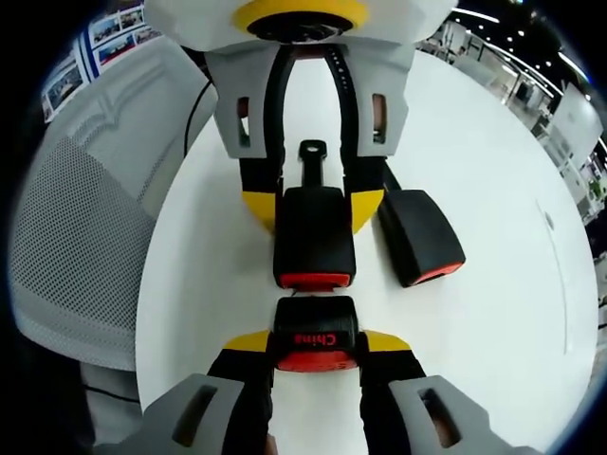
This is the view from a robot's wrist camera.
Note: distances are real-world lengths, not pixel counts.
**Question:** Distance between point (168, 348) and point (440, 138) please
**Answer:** 42.7 cm

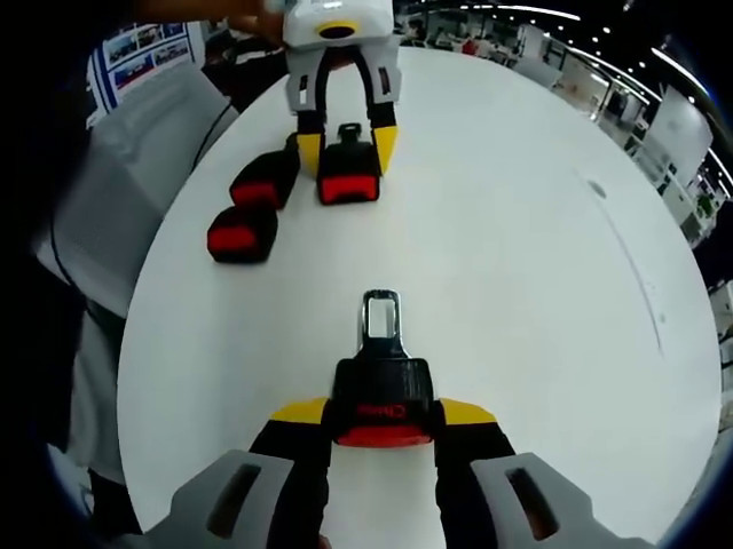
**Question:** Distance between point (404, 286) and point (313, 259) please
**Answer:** 7.2 cm

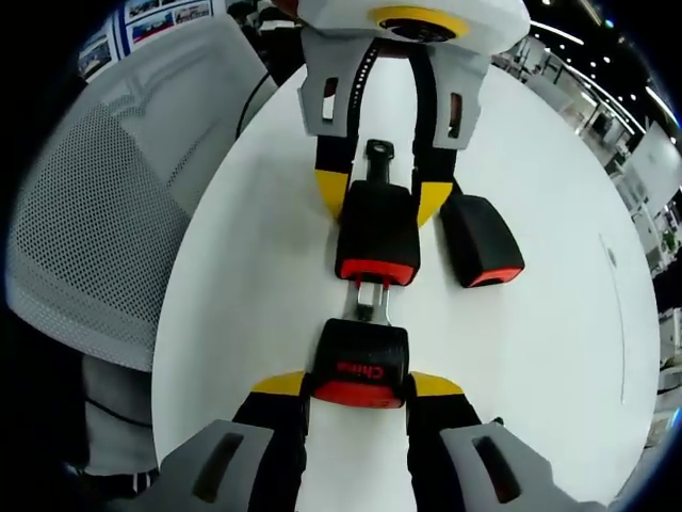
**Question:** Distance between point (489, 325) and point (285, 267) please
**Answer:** 16.5 cm

